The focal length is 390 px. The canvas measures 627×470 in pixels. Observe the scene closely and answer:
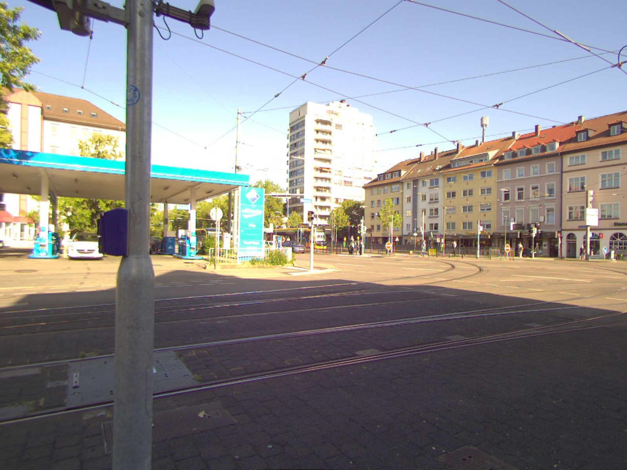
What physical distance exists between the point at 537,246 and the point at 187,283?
196 feet

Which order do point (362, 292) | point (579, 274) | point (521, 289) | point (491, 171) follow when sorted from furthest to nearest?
point (491, 171), point (579, 274), point (521, 289), point (362, 292)

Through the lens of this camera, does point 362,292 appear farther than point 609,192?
No

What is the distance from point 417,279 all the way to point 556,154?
5429cm

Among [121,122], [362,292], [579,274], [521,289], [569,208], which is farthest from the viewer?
[569,208]

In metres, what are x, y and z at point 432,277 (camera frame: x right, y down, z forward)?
(4.31, 1.50, 14.12)

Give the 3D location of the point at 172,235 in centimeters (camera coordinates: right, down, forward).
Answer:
(-1159, 6, 3143)

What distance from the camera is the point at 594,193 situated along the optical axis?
2052 inches

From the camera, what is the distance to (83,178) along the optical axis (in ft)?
77.0

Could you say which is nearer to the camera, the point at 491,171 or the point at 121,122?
the point at 121,122

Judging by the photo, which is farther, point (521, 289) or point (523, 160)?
point (523, 160)

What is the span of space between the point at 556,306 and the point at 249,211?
47.2ft

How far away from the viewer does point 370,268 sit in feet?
62.4

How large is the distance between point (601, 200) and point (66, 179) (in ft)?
197

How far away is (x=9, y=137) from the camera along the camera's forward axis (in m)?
44.7

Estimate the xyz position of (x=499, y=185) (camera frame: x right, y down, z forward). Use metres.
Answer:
(30.13, -7.80, 63.58)

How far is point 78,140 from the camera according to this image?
4955 centimetres

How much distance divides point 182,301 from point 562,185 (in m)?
61.3

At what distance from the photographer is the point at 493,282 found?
12.8 metres

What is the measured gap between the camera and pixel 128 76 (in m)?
1.56

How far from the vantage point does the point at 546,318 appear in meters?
7.06

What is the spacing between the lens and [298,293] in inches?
378

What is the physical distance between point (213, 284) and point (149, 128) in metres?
10.4
